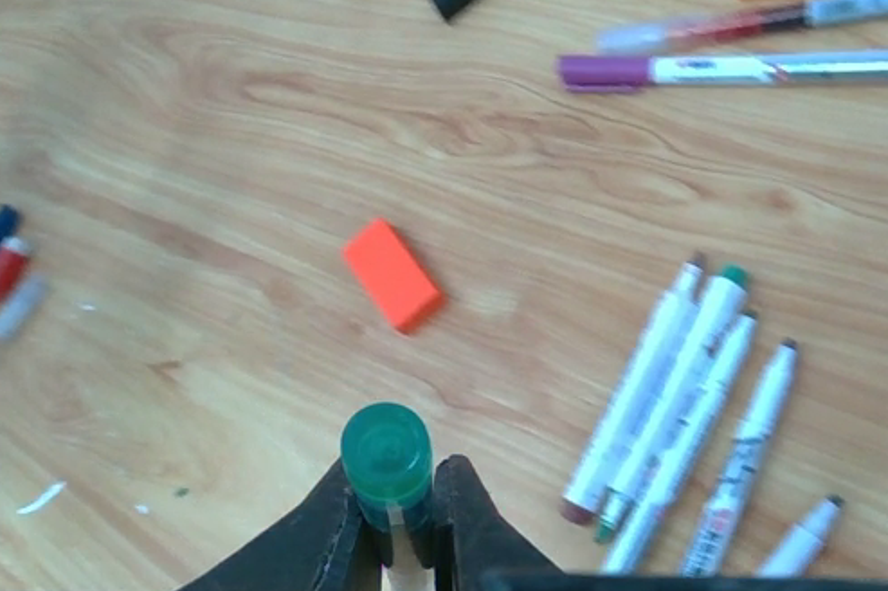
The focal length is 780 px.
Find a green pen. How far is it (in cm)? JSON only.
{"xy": [388, 447], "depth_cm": 10.0}
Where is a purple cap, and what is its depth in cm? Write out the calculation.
Location: (604, 74)
Opposite edges: (559, 74), (649, 74)
Span in the image = 649 - 559 = 90 px
Real span ≈ 3.8 cm
Depth = focal length · real span / span in the image = 780 · 3.8 / 90 = 32.9 cm
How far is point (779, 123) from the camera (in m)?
0.30
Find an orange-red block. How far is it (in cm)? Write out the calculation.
Location: (398, 285)
Opposite edges: (367, 294), (413, 259)
Span in the image = √((413 - 367)² + (294 - 259)²) = 58 px
Real span ≈ 2.5 cm
Depth = focal length · real span / span in the image = 780 · 2.5 / 58 = 33.6 cm
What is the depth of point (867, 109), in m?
0.28
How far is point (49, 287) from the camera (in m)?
0.45
